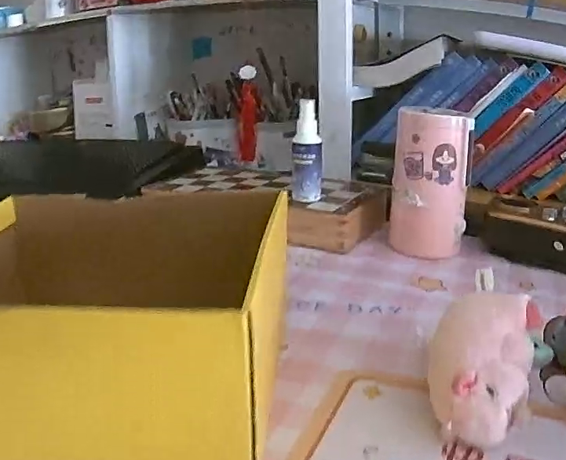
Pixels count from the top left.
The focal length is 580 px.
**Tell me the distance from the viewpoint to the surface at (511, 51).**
About 70.8 centimetres.

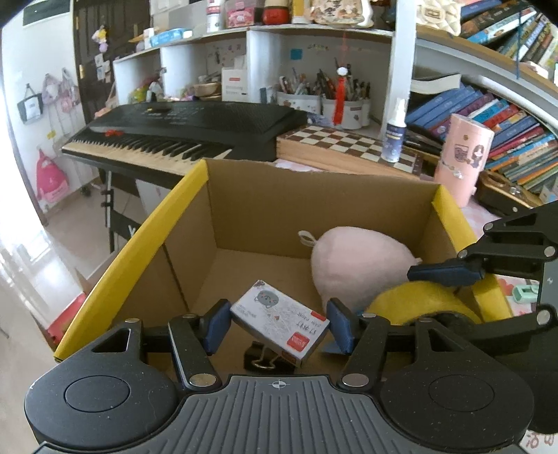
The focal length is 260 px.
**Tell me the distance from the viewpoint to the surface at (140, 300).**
About 15.1 centimetres.

